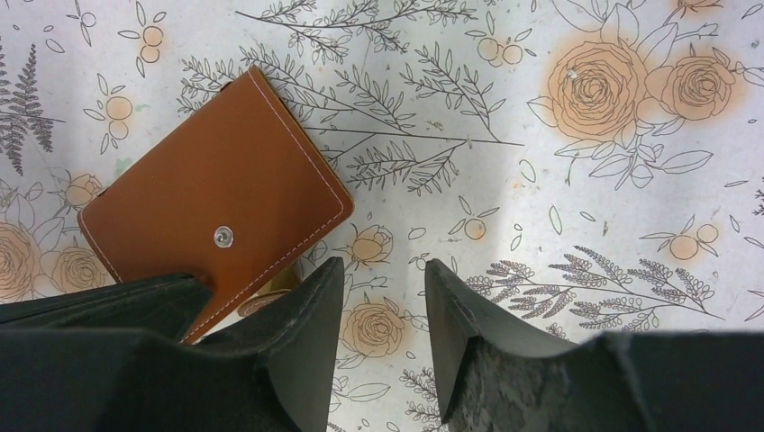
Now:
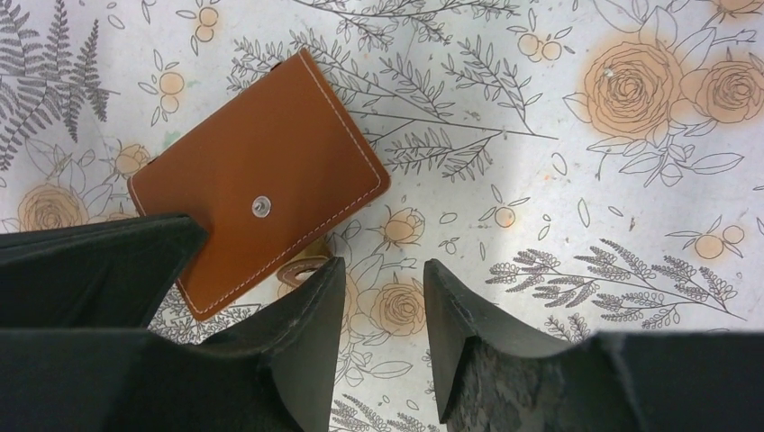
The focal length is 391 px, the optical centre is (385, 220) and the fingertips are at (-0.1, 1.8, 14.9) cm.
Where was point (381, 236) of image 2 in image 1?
[348, 256]
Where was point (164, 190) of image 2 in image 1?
[118, 224]
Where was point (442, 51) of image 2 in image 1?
[400, 60]
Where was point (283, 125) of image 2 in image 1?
[234, 149]
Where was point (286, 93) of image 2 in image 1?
[238, 113]
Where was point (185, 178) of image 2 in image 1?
[136, 209]
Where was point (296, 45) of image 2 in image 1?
[248, 62]
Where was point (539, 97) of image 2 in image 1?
[502, 103]
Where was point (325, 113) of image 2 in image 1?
[278, 135]
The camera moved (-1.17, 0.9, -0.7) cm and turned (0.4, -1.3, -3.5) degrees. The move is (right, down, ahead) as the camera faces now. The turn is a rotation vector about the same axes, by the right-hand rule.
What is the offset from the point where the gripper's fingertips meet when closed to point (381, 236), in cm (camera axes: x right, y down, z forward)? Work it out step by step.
In image 1: (348, 256)
Lens distortion: small
Without the rotation = (348, 256) rotated by (-0.4, 1.3, 3.5) degrees = (355, 257)
Parallax in x = 355 - 381 = -26 px
Pixels from centre = 355 - 385 = -30 px
Depth = (focal length * move right - pixels from centre * move ahead) / parallax = (391 * (-1.17) - (-30) * (-0.7)) / (-26) = (-457.47 - 21) / (-26) = -478.47 / (-26) = 18.4 cm
Right of the camera = (x - centre x) * depth / focal length = (381 - 385) * 18.4 / 391 = -0.2 cm
Down from the camera = (y - centre y) * depth / focal length = (236 - 220) * 18.4 / 391 = 0.8 cm
From the fingertips = (right, down, depth) - fingertips = (-0.2, 0.8, 18.4) - (-0.1, 1.8, 14.9) = (-0.1, -1.0, 3.5) cm
Between the fingers? no
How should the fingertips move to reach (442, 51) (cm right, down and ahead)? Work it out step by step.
In image 1: (400, 60)
Lens distortion: small
Without the rotation = (400, 60) rotated by (-0.4, 1.3, 3.5) degrees = (418, 64)
Parallax in x = 418 - 442 = -24 px
Pixels from centre = 418 - 385 = 33 px
Depth = (focal length * move right - pixels from centre * move ahead) / parallax = (391 * (-1.17) - 33 * (-0.7)) / (-24) = (-457.47 - (-23.1)) / (-24) = -434.37 / (-24) = 18.1 cm
Right of the camera = (x - centre x) * depth / focal length = (442 - 385) * 18.1 / 391 = 2.6 cm
Down from the camera = (y - centre y) * depth / focal length = (51 - 220) * 18.1 / 391 = -7.8 cm
From the fingertips = (right, down, depth) - fingertips = (2.6, -7.8, 18.1) - (-0.1, 1.8, 14.9) = (2.7, -9.6, 3.2) cm
Between the fingers? no
